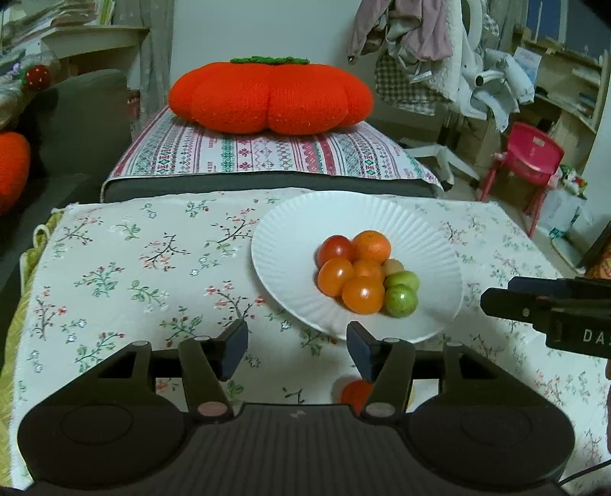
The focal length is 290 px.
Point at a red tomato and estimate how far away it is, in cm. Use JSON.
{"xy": [338, 245], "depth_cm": 26.5}
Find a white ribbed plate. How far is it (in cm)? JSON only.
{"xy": [287, 238], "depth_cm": 29.1}
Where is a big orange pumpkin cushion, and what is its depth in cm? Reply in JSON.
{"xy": [228, 97], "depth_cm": 34.3}
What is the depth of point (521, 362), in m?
0.22
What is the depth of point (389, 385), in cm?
7.0
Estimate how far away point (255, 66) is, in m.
0.37
